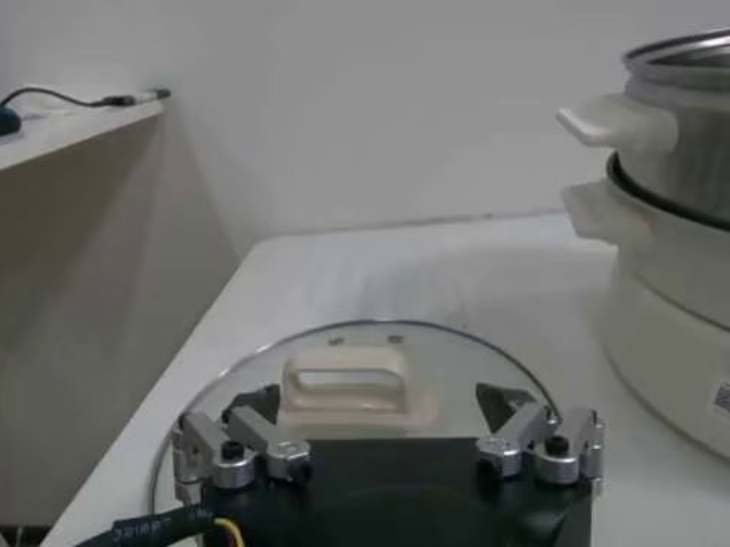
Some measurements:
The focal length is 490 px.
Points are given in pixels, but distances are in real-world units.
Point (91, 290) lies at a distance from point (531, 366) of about 693 mm.
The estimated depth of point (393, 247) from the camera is 622 mm.
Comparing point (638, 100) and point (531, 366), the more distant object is point (531, 366).
